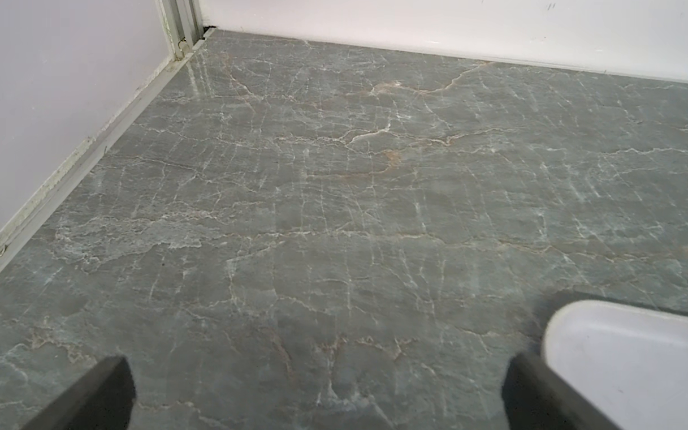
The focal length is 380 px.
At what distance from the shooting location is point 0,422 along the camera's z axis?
0.175 m

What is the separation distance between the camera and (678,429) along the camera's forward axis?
0.193m

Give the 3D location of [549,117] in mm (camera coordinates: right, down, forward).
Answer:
(171, -79, 332)

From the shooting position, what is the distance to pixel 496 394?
0.198m

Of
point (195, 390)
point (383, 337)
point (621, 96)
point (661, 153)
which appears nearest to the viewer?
point (195, 390)

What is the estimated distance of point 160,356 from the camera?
0.197 m

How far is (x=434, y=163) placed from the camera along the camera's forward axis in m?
0.291

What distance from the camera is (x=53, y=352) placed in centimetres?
19.5

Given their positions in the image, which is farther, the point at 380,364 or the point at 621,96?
the point at 621,96

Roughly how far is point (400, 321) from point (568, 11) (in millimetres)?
344

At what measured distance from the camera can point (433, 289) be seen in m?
0.229

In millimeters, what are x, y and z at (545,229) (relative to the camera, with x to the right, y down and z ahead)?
(127, 6, 259)

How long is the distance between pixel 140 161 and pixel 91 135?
107 millimetres

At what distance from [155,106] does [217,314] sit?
0.668 feet

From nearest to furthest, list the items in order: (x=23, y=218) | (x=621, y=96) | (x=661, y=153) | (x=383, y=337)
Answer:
(x=383, y=337) → (x=23, y=218) → (x=661, y=153) → (x=621, y=96)

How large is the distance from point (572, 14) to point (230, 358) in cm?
41.8

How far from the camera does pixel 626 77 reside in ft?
1.225

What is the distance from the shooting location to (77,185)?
26.0 cm

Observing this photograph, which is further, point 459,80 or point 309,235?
point 459,80

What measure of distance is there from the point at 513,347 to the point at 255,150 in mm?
204

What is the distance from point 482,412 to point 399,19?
35.1 cm

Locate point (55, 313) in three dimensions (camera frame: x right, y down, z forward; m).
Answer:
(-0.162, 0.051, 0.206)

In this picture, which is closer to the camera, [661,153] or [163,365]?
[163,365]
